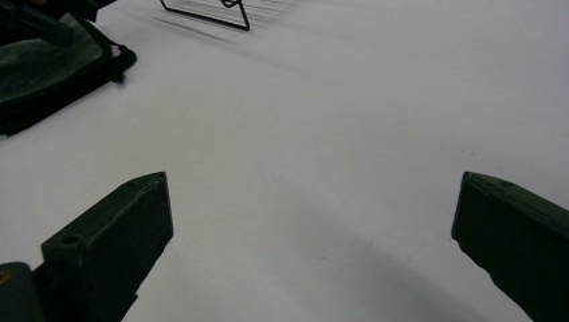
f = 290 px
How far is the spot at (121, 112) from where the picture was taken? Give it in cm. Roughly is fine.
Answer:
28 centimetres
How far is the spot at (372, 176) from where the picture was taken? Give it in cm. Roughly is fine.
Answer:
17 centimetres
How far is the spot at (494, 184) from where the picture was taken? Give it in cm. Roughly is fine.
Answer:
8 centimetres
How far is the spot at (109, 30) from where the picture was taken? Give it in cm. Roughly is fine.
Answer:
44 centimetres
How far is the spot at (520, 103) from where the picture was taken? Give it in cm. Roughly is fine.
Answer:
18 centimetres
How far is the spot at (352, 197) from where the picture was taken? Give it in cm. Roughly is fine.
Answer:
17 centimetres
